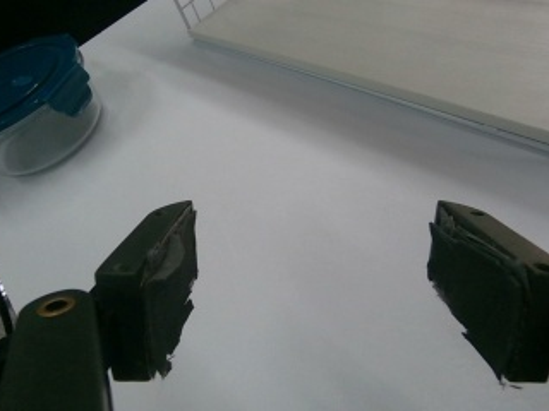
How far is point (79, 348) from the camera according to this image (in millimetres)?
57

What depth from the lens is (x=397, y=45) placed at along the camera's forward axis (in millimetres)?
299

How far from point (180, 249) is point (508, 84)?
9.90 inches

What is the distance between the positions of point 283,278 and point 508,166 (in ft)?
0.501

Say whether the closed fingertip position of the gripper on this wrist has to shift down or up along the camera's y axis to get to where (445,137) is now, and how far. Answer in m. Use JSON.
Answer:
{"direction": "up", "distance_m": 0.052}

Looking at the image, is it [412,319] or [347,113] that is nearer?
[412,319]

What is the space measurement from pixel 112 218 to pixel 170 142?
0.083 m

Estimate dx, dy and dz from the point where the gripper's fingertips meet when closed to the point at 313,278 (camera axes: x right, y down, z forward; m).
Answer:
(0.011, 0.036, 0.105)

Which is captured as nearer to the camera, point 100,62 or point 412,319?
point 412,319

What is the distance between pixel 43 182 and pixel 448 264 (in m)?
0.361

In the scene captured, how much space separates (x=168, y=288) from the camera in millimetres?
81

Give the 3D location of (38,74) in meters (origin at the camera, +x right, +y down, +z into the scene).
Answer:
(-0.215, -0.120, 0.342)

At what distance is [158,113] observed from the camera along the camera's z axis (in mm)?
363

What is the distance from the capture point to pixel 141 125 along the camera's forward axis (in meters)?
0.358

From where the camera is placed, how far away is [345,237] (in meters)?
0.227

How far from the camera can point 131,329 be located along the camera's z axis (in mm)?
71

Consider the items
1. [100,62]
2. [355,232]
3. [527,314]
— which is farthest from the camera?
[100,62]

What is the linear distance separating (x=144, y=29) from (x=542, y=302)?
0.526 metres

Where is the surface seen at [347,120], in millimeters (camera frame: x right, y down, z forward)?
(56, -65, 285)

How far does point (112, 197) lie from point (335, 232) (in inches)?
7.43

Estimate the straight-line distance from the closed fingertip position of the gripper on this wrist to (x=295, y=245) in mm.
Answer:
123

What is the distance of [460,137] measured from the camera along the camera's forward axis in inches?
9.67

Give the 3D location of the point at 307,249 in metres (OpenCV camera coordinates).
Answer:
(0.021, 0.027, 0.230)

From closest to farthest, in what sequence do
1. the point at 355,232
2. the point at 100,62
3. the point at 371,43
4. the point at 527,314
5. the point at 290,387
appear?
the point at 527,314 → the point at 290,387 → the point at 355,232 → the point at 371,43 → the point at 100,62

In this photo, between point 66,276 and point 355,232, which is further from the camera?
point 66,276

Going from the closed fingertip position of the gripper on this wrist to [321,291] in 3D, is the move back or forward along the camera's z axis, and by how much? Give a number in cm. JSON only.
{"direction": "forward", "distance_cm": 9.9}

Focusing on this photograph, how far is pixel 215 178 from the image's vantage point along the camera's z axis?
0.288m
